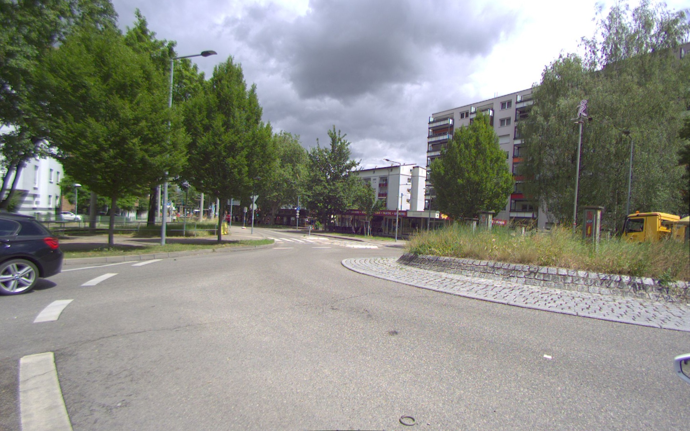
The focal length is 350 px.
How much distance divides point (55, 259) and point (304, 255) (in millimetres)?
8424

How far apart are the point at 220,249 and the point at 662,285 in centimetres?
1466

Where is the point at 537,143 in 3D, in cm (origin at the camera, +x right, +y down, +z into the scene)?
(1909, -723, 3568)

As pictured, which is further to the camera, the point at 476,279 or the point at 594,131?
the point at 594,131

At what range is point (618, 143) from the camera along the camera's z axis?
85.0 feet

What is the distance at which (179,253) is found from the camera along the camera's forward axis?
1291cm

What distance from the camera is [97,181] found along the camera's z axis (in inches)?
443

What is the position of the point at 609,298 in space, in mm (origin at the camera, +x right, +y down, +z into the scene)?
(4662, 1376, 6306)

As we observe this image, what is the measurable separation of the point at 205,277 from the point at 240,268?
1.72 meters

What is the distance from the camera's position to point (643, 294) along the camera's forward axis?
6742mm

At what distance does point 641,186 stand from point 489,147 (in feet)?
34.1

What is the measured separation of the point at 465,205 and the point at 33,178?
4137cm

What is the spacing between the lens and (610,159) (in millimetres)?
25876

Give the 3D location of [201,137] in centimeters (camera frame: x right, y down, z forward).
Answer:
(-666, -355, 1610)

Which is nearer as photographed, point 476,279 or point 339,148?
point 476,279

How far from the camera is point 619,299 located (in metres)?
6.27

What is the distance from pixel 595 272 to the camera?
728 cm

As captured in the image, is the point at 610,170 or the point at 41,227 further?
the point at 610,170

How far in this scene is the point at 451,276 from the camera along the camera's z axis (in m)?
8.38

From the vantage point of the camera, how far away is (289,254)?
14.8m

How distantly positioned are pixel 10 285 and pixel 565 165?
1452 inches

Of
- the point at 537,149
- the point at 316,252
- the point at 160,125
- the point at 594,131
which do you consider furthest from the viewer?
the point at 537,149

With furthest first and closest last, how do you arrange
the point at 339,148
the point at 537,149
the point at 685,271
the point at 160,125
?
1. the point at 339,148
2. the point at 537,149
3. the point at 160,125
4. the point at 685,271
